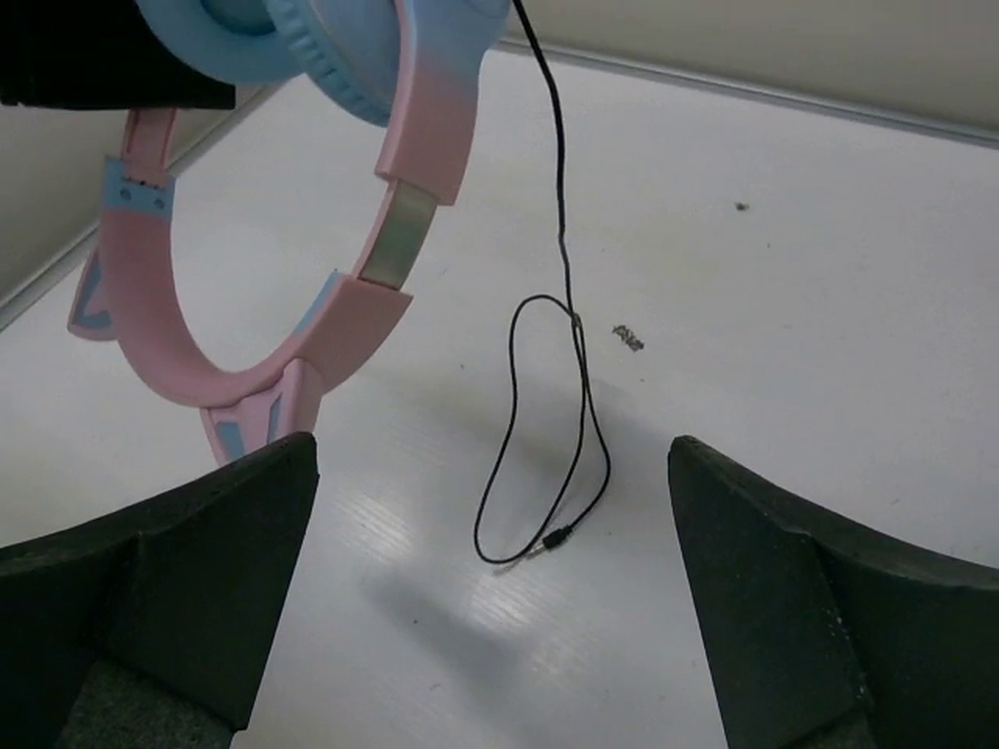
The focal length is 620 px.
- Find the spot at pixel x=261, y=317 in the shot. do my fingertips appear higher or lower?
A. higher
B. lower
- B. lower
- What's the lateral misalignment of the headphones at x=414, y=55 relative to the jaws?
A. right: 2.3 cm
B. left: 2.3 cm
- B. left: 2.3 cm
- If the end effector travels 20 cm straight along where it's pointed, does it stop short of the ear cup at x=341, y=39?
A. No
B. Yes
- A. No
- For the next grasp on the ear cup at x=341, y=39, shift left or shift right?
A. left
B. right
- A. left
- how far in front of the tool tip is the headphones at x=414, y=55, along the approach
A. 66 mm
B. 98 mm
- B. 98 mm
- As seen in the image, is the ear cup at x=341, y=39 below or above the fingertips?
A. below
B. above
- B. above
